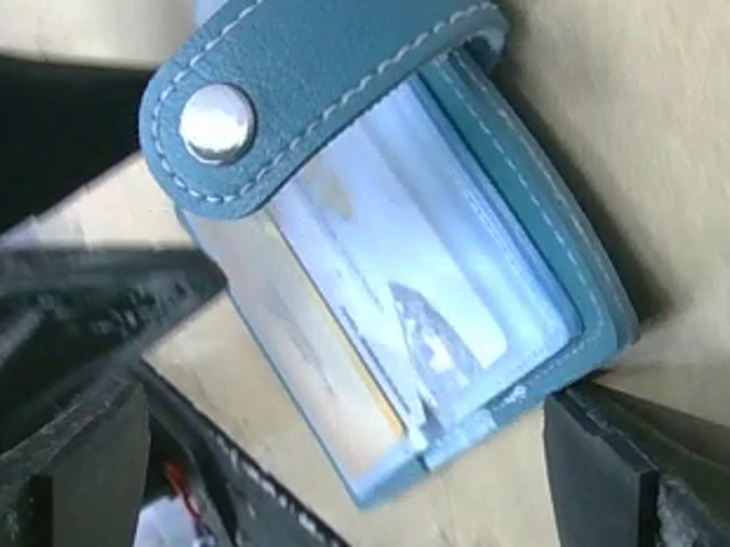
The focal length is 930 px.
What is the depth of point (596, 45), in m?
0.11
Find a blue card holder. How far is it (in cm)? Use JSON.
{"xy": [344, 41], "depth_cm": 10.8}
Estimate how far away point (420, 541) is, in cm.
24.9
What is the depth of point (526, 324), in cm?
12.9
